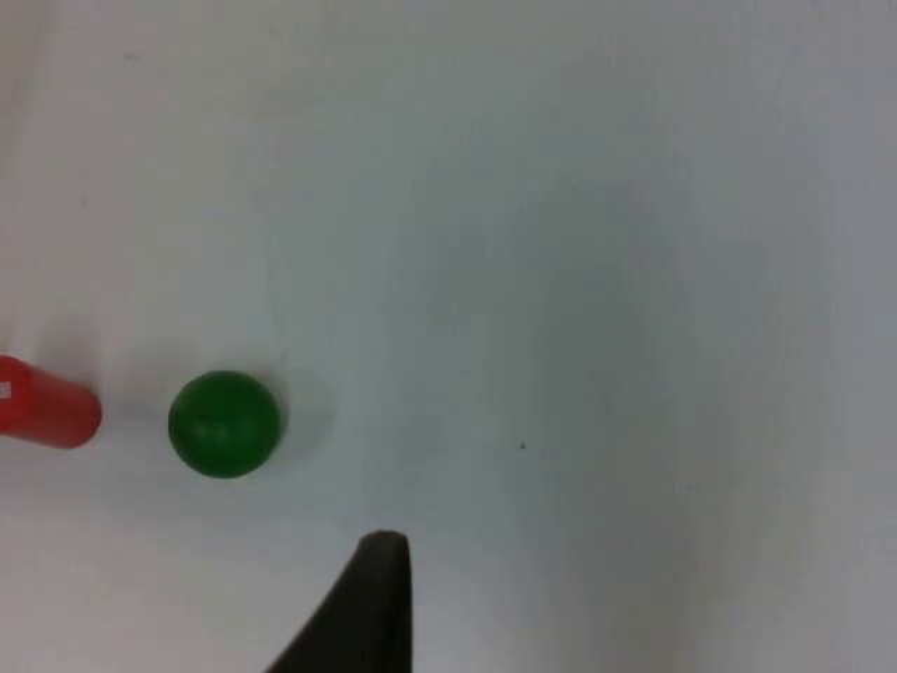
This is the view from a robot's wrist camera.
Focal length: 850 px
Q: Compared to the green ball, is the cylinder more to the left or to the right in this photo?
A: left
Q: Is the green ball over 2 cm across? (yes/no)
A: yes
